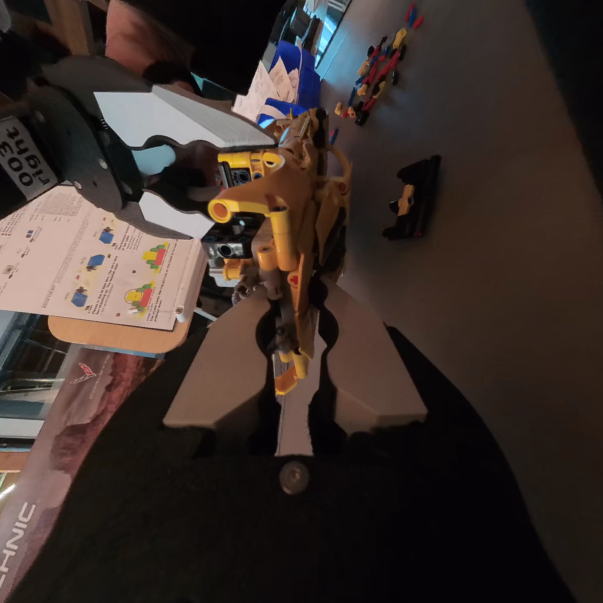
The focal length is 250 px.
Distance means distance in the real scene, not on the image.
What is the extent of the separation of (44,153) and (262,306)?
0.192 metres

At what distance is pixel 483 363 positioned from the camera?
123 mm

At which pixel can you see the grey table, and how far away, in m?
(489,293), 0.129 m

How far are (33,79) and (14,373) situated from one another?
4.757m

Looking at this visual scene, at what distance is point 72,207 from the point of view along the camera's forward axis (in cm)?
52.1

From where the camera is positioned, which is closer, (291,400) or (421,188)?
(421,188)

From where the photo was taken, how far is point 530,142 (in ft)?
0.427

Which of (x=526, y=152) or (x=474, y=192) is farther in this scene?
(x=474, y=192)

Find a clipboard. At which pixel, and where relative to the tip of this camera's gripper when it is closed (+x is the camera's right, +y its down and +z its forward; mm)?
(98,260), offset (-388, -63, 331)

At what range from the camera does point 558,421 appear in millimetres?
95

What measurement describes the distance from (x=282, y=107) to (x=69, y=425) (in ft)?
1.975

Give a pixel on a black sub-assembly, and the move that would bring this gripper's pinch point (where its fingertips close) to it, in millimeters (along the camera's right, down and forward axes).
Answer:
(411,199), offset (79, -59, 30)

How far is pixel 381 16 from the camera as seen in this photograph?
1.138 feet

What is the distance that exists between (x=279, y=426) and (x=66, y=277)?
485 mm

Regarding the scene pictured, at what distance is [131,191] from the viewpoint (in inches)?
6.81

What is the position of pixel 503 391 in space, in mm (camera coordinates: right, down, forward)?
(90, 40, 113)

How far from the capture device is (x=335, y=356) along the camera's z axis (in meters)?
0.082

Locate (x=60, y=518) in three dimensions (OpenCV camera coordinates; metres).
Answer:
(-0.045, 0.041, 0.047)

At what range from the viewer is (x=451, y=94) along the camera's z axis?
190 millimetres
